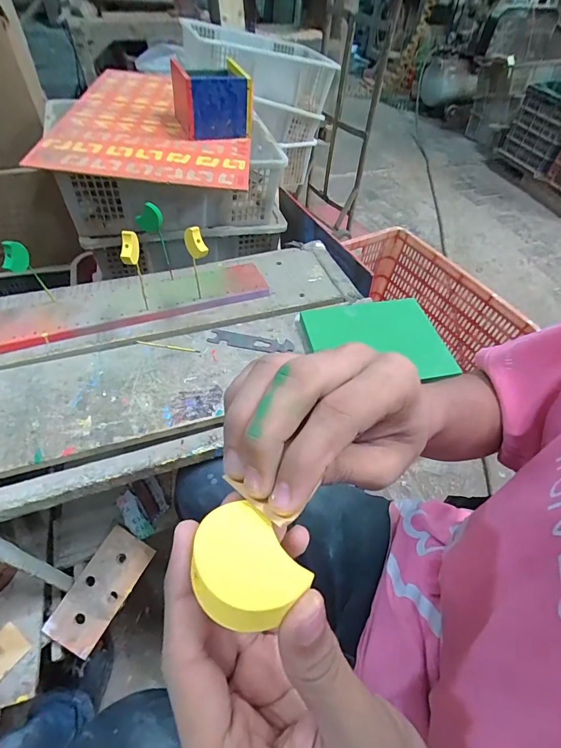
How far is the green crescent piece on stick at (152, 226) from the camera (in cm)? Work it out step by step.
Edge pixels: (135, 217), (170, 267)
Real size across the view: about 10.2 cm
Size in pixels = sqrt((170 - 135)^2 + (267 - 217)^2) = 61 px
Focal length: about 380 px
Distance from the camera = focal length * real size / size in pixels = 380 * 10.2 / 61 = 63.5 cm
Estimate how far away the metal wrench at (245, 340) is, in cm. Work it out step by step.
Edge pixels: (210, 336), (294, 349)
Real size across the view: about 13.6 cm
Size in pixels = sqrt((294 - 210)^2 + (349 - 336)^2) = 85 px
Distance from the camera = focal length * real size / size in pixels = 380 * 13.6 / 85 = 60.8 cm
